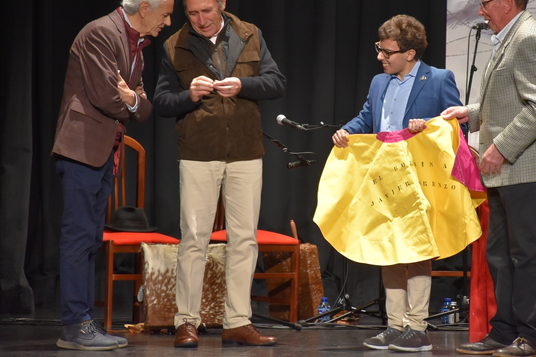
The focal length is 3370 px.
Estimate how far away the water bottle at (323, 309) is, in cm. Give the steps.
Edge pixels: (324, 296), (323, 322)
Actual span parallel to the image plane ≈ 13.5 cm
Apparent span = √((324 − 323)² + (322 − 296)²) = 26 px
Depth = focal length × actual span ÷ apparent span = 3370 × 13.5 ÷ 26 = 1749.8 cm
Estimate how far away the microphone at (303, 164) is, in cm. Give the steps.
Edge pixels: (287, 166), (315, 161)
Actual span parallel to the image plane ≈ 14.5 cm
Apparent span = √((315 − 287)² + (166 − 161)²) = 28 px
Depth = focal length × actual span ÷ apparent span = 3370 × 14.5 ÷ 28 = 1745.2 cm
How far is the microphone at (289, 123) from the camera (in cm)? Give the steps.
Edge pixels: (277, 115), (302, 129)
Actual span parallel to the image plane ≈ 14.2 cm
Apparent span = √((302 − 277)² + (129 − 115)²) = 29 px
Depth = focal length × actual span ÷ apparent span = 3370 × 14.2 ÷ 29 = 1650.1 cm
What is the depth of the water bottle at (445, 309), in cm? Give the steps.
Edge pixels: (446, 297), (444, 324)
Actual span parallel to the image plane ≈ 13.6 cm
Apparent span = √((446 − 444)² + (324 − 297)²) = 27 px
Depth = focal length × actual span ÷ apparent span = 3370 × 13.6 ÷ 27 = 1697.5 cm
